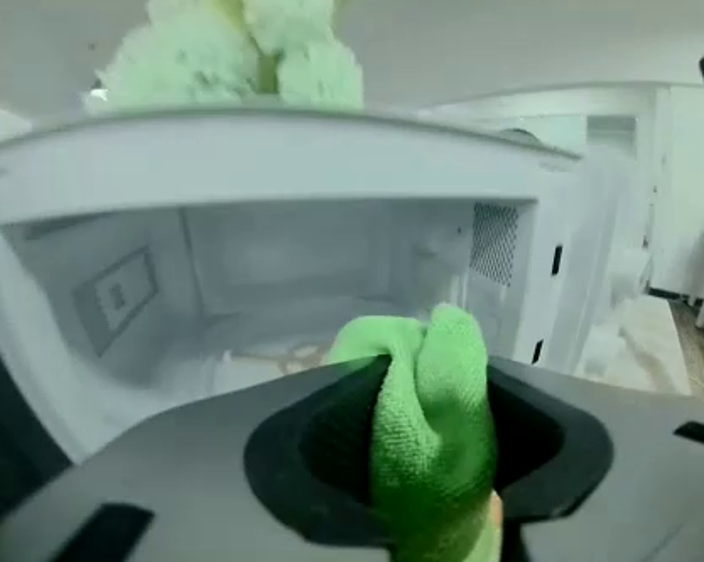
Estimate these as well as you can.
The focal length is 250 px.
Tell me the distance from the viewpoint to the spot at pixel 358,12.
A. 4.6 meters
B. 8.6 meters
C. 16.1 meters
D. 2.5 meters
D.
What's the range from the camera to the spot at pixel 409,83?
A. 3.1 meters
B. 5.3 meters
C. 1.9 meters
A.
How much depth separates the spot at pixel 492,31 from the spot at pixel 362,34?
A. 1.2 meters
B. 2.1 meters
A.
is the spot at pixel 488,93 more distant from the lens than the spot at pixel 365,39
A. No
B. Yes
A.
how far away is the spot at pixel 556,29 from the camera in this shot
A. 1.3 meters
B. 2.6 meters
A.
